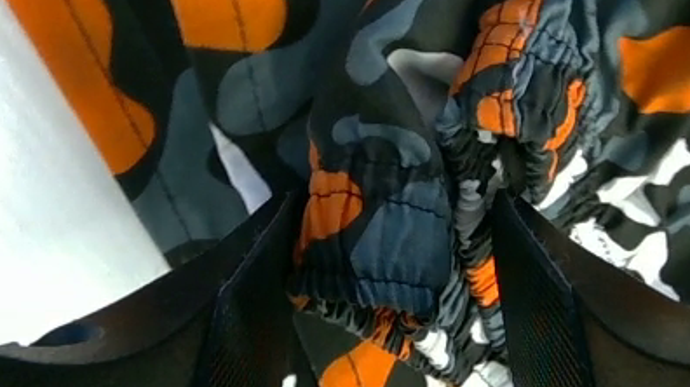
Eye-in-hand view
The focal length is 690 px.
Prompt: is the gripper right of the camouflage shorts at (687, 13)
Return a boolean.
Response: False

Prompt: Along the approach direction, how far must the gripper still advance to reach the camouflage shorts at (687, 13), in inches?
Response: 1.0 in

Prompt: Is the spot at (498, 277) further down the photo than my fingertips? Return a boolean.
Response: True

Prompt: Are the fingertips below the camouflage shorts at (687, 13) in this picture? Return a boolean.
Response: True

